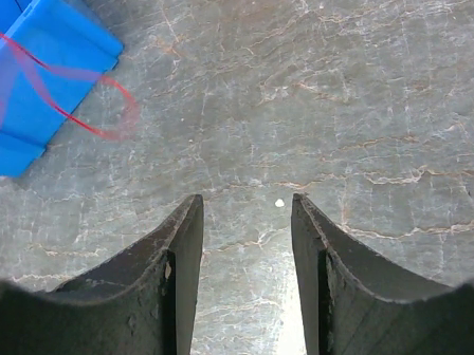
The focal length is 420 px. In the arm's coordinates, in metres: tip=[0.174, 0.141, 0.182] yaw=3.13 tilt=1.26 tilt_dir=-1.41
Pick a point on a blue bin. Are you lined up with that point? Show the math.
Blue bin: at (50, 21)
Spot straight below the gripper: (360, 252)
Gap right in the picture ≈ -0.253 m
Gap up in the picture ≈ 0.222 m
Picture right, in the arm's axes = (cos(yaw), sin(yaw)) = (cos(3.13), sin(3.13)) = (-1.000, 0.012)
Picture up, in the arm's axes = (-sin(yaw), cos(yaw)) = (-0.012, -1.000)
Move = gap right * picture right + gap up * picture up = -0.253 * (-1.000, 0.012) + 0.222 * (-0.012, -1.000) = (0.250, -0.225) m
New position = tip + move = (0.174, 0.141) + (0.250, -0.225) = (0.424, -0.084) m
Length of the move = sqrt(0.250^2 + (-0.225)^2) = 0.336 m
Lined up (within 0.02 m)? 0.336 >= 0.02, so no
